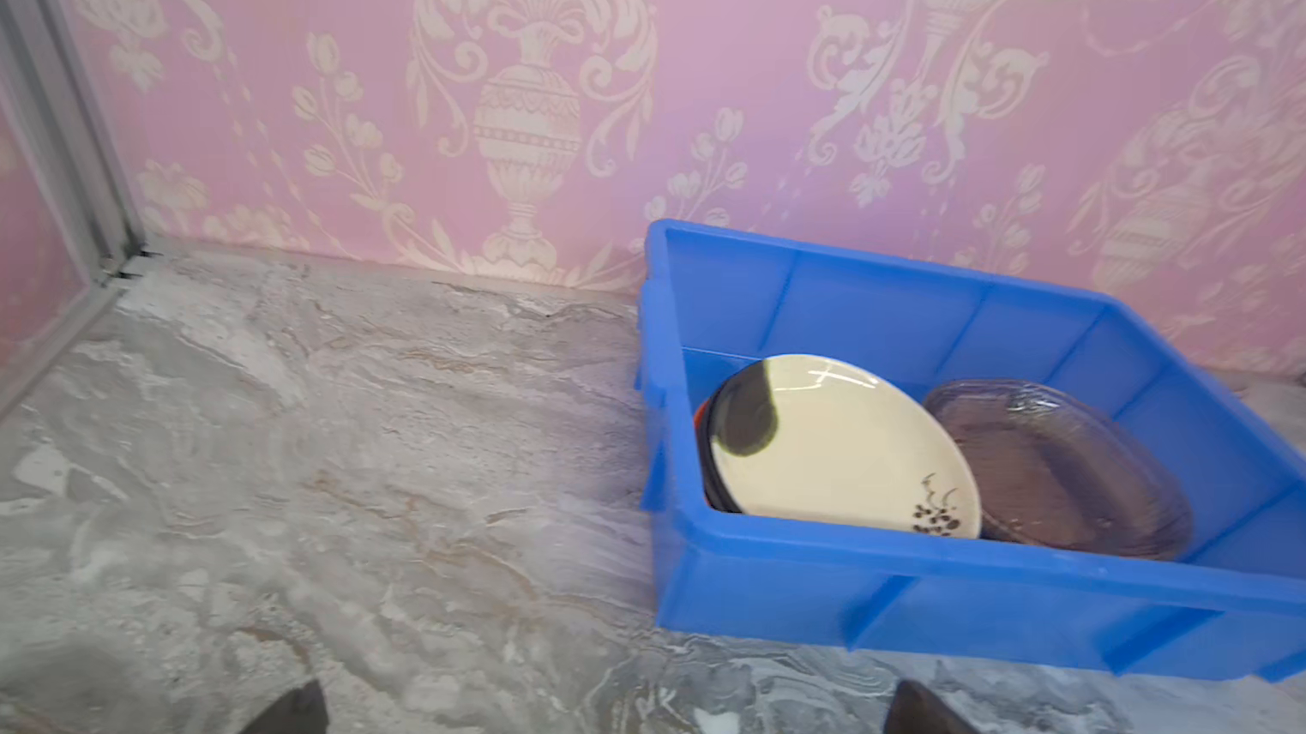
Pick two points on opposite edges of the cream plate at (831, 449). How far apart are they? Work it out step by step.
Real span ≈ 15.3 cm
Edges: (709, 426), (961, 454)
Apparent span = √((961 - 709)² + (454 - 426)²) = 254 px
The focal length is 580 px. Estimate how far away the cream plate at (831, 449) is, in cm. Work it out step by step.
Distance = focal length × real span / apparent span = 580 × 15.3 / 254 = 34.9 cm
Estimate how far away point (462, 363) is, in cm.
40.6
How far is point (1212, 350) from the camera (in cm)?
61.5
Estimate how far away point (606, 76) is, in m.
0.420
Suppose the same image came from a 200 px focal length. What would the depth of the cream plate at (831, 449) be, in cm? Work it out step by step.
Distance = focal length × real span / apparent span = 200 × 15.3 / 254 = 12.0 cm
